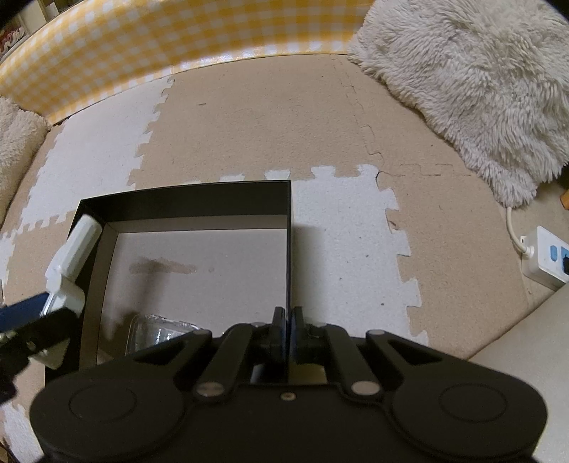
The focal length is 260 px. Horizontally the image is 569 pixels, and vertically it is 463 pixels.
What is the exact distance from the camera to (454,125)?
0.244 meters

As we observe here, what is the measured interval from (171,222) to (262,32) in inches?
14.14

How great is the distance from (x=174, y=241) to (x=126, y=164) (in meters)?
0.161

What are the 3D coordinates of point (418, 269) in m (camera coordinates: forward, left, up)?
(0.217, -0.115, -0.020)

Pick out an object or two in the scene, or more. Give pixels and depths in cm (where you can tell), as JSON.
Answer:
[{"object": "box", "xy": [185, 199], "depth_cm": 18.5}, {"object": "power strip", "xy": [548, 256]}]

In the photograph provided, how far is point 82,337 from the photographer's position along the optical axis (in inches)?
7.03

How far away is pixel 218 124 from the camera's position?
12.02 inches

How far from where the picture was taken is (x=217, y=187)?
0.173 m

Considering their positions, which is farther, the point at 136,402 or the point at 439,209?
the point at 439,209

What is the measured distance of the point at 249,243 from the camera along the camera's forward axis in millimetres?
231

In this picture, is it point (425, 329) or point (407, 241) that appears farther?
point (407, 241)

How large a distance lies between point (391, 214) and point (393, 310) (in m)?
0.091

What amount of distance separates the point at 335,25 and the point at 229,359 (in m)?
0.488

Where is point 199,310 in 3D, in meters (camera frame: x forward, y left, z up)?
(0.210, 0.077, -0.054)

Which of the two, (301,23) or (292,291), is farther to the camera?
(301,23)

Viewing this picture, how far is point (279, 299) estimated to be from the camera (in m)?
0.211

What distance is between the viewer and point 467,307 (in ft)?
0.652

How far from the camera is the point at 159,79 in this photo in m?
0.381
